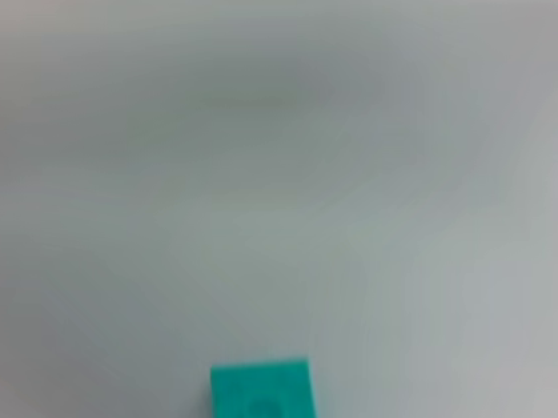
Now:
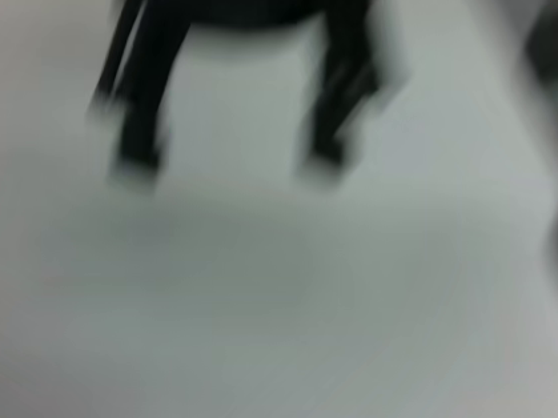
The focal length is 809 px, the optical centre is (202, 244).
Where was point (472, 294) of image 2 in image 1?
[541, 31]
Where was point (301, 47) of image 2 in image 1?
out of view
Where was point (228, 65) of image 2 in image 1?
out of view
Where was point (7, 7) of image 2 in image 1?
out of view
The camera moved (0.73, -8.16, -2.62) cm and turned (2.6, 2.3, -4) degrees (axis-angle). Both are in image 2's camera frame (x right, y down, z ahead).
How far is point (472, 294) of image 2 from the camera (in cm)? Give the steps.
In image 1: (541, 31)
Lens distortion: small
Without the rotation = (541, 31) rotated by (-2.6, -2.3, 4) degrees = (513, 95)
Disparity in y = 95 - 294 = -199 px
Pixels from centre = 95 - 244 = -149 px
Depth = (focal length * move down - pixels from centre * move ahead) / disparity = (809 * (-8.16) - (-149) * (-2.62)) / (-199) = (-6601.44 - 390.38) / (-199) = -6991.82 / (-199) = 35.1 cm
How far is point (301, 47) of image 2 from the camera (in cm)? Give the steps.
In image 1: out of view, so can't triangulate
Depth by eye: about 44.3 cm
